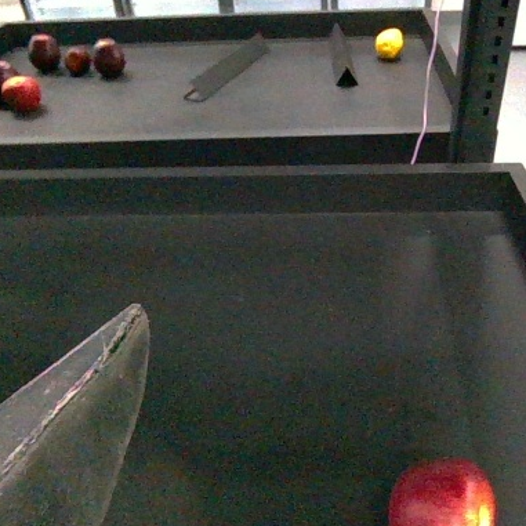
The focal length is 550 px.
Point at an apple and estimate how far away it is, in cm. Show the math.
Pixel: (443, 494)
Opposite edges: (391, 494), (493, 494)
Apparent span = 493 - 391 = 102 px
Real span ≈ 7.8 cm
Distance = focal length × real span / apparent span = 550 × 7.8 / 102 = 42.1 cm
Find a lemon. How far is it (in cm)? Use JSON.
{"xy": [388, 43], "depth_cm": 135.1}
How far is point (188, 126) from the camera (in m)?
1.09
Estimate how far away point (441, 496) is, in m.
0.41
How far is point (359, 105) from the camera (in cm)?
115.3
